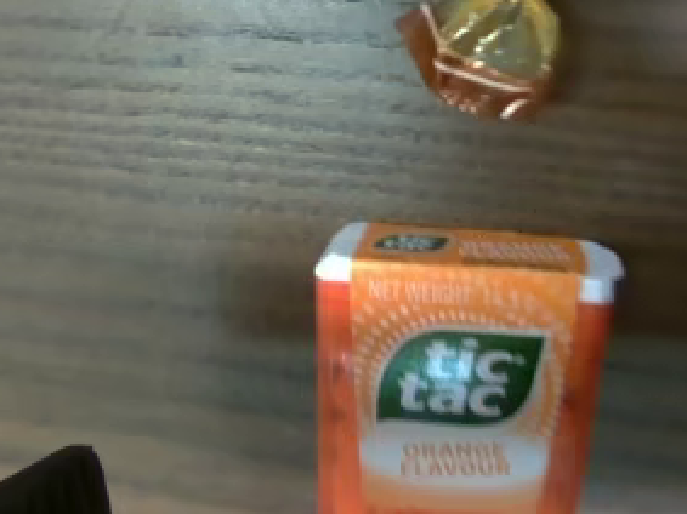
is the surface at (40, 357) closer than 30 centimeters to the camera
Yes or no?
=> Yes
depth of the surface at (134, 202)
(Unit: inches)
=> 4.5 inches
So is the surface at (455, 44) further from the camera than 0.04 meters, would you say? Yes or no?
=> Yes
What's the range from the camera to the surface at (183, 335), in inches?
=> 4.8 inches
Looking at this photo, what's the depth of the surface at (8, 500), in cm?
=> 8.9 centimeters
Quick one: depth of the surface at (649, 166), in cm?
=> 10.0 centimeters
